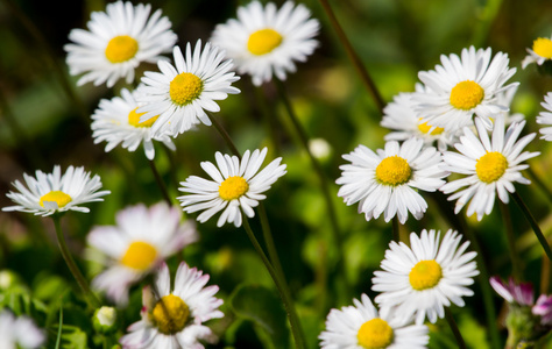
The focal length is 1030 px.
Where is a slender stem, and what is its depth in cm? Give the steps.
Location: (73, 264)
Edges: (52, 215), (96, 307)
Apparent span = sqrt((96 - 52)^2 + (307 - 215)^2) = 102 px
Physical span: about 2.2 cm
Distance = focal length * physical span / apparent span = 1030 * 2.2 / 102 = 22.2 cm
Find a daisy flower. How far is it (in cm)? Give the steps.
Location: (390, 179)
Edges: (339, 189), (447, 172)
Apparent span = sqrt((447 - 339)^2 + (189 - 172)^2) = 109 px
Physical span: about 2.2 cm
Distance = focal length * physical span / apparent span = 1030 * 2.2 / 109 = 20.8 cm
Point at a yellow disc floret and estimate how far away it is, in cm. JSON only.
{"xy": [170, 314], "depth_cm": 20.5}
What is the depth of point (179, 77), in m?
0.213
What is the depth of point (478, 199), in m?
0.196
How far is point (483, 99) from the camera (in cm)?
21.0
